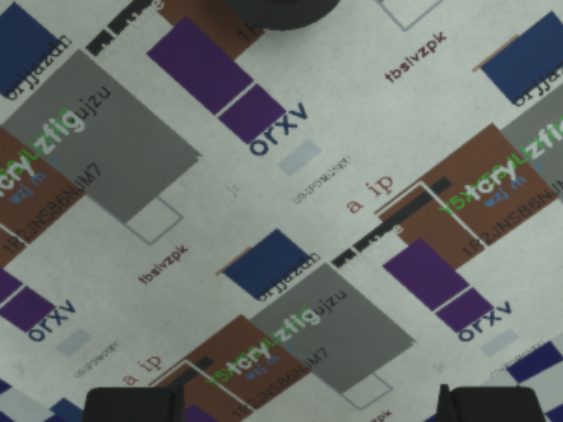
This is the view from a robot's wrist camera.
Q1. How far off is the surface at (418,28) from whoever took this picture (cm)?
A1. roughly 35.8 cm

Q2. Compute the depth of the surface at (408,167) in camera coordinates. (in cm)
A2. roughly 39.5 cm

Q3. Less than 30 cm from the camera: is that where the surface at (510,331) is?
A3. no

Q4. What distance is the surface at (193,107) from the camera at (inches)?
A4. roughly 14.7 in

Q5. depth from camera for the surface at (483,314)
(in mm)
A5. roughly 445 mm

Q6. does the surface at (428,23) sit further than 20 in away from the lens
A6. no

